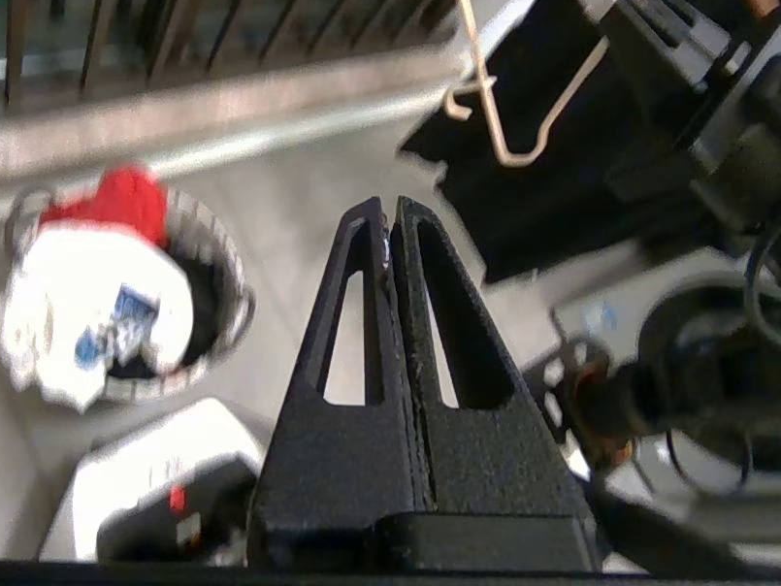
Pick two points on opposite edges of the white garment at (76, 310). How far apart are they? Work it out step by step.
True size: about 28.3 cm
Opposite edges: (7, 283), (183, 352)
Size in the image = sqrt((183 - 7)^2 + (352 - 283)^2) = 189 px
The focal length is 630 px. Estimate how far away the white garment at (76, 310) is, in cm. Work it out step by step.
Distance = focal length * true size / size in the image = 630 * 28.3 / 189 = 94.3 cm
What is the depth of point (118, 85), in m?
1.204
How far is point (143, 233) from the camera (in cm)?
108.4
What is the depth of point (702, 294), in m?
1.513
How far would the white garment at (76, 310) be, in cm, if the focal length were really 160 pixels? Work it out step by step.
Distance = focal length * true size / size in the image = 160 * 28.3 / 189 = 24.0 cm
